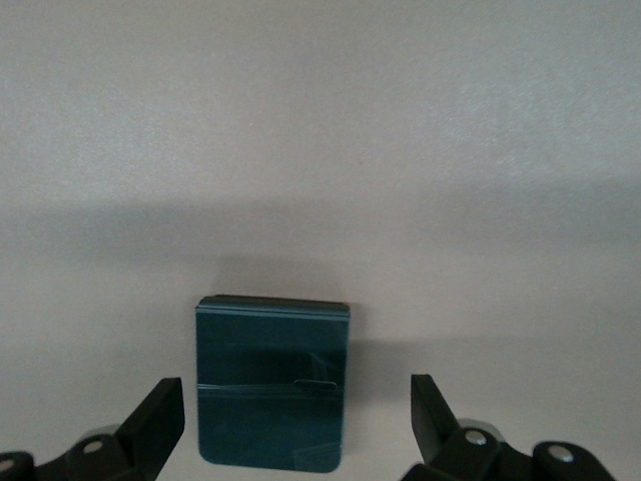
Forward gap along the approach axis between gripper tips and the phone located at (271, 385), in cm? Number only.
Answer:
1.4
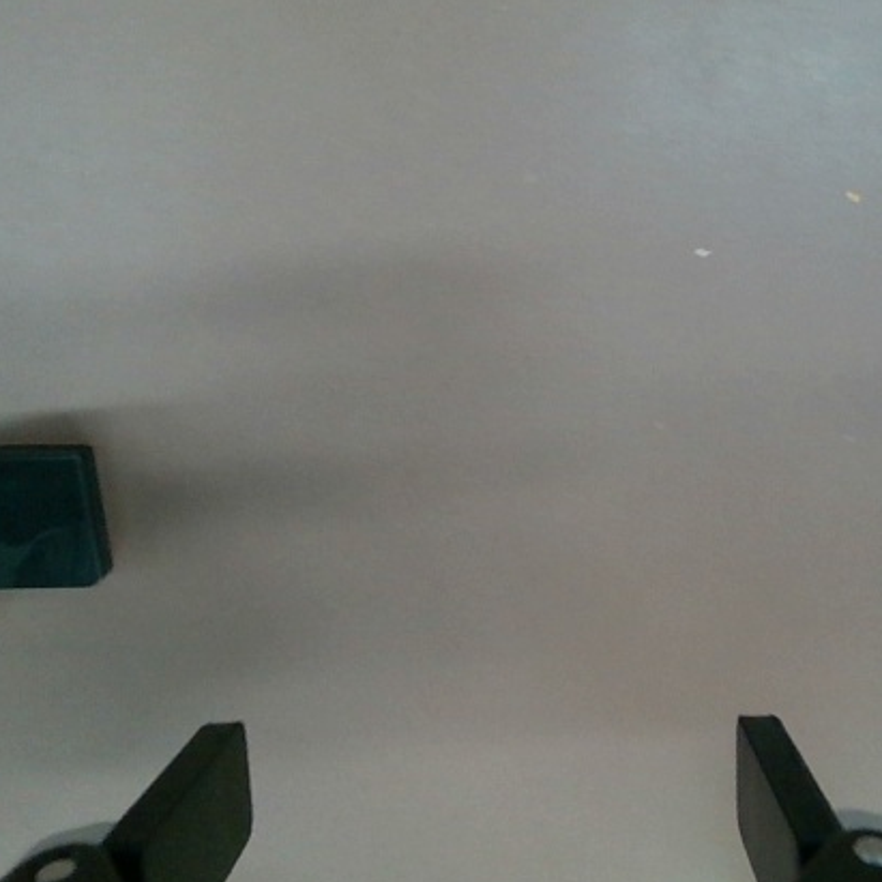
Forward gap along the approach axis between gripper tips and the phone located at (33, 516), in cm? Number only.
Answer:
30.2
